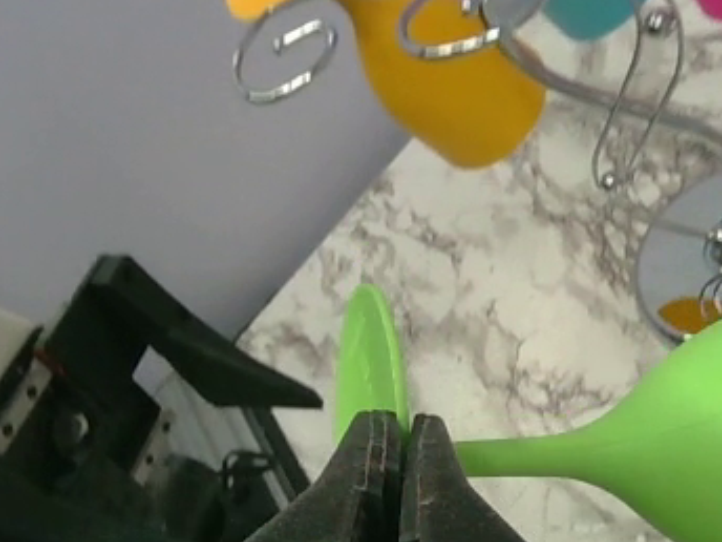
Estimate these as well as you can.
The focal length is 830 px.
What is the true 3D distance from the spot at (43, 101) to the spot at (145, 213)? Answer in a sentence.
They're about 0.138 metres apart.
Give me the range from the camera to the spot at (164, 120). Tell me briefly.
Somewhere near 0.794 metres.
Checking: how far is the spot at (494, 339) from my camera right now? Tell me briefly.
Around 0.645 metres.
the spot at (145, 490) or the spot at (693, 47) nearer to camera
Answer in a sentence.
It looks like the spot at (145, 490) is nearer.
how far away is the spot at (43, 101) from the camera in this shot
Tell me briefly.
Roughly 0.746 metres.
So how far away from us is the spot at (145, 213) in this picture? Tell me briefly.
Roughly 0.829 metres.
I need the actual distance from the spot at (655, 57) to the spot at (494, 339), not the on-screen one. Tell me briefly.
Around 0.275 metres, point to point.
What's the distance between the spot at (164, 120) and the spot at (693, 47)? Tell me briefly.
Just about 0.473 metres.
